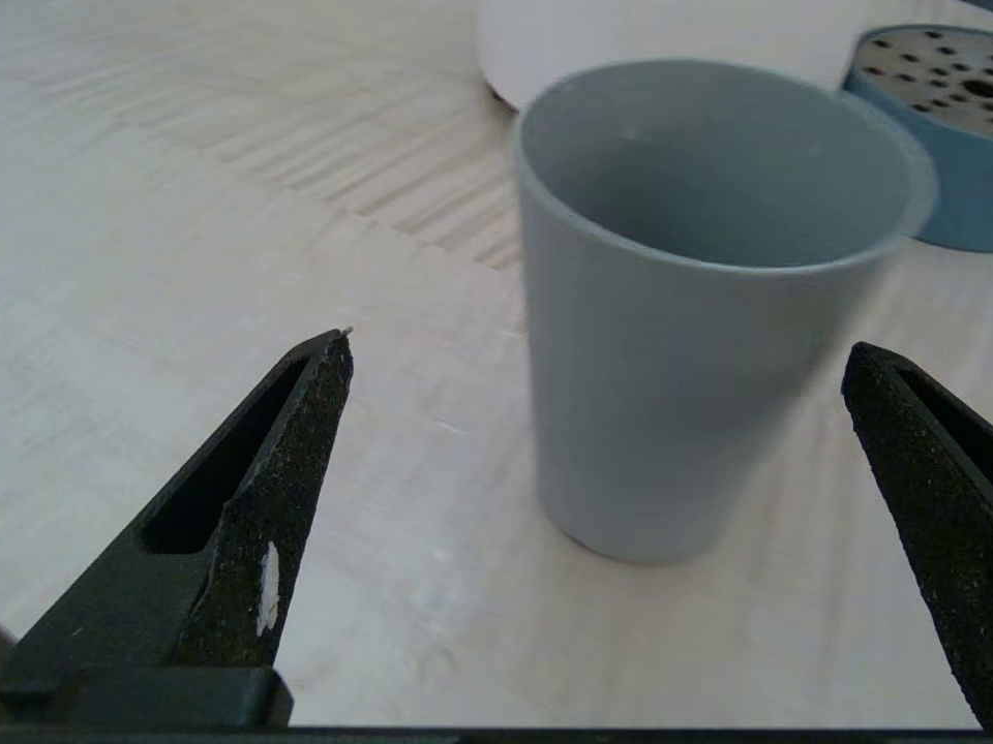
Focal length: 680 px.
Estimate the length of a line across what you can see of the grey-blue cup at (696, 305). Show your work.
Physical size ≈ 6.8 cm
Edges: (518, 188), (809, 380)
Apparent size = √((809 - 518)² + (380 - 188)²) = 349 px
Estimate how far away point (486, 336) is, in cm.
26.4
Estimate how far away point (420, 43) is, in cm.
46.0
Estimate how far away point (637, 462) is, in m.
0.155
